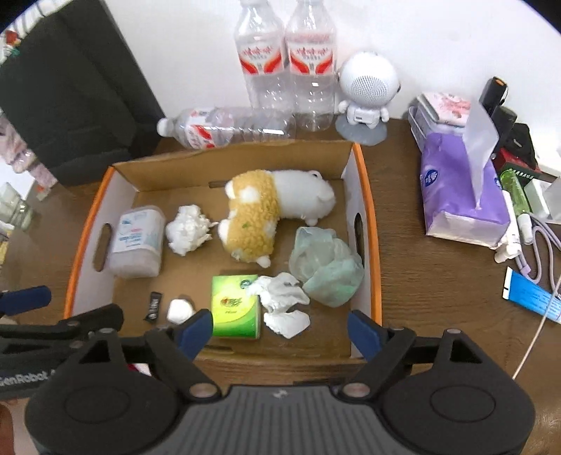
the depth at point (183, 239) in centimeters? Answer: 27.7 centimeters
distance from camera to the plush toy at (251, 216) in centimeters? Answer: 25.8 centimeters
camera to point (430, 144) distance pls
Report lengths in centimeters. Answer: 27.8 centimeters
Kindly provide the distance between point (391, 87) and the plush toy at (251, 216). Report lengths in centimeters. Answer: 24.4 centimeters
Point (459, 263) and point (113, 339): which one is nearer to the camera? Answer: Point (113, 339)
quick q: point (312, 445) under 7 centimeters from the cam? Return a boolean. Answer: True
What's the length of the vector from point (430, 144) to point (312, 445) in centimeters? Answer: 35.2 centimeters
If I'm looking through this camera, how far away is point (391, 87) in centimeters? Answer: 26.3 centimeters
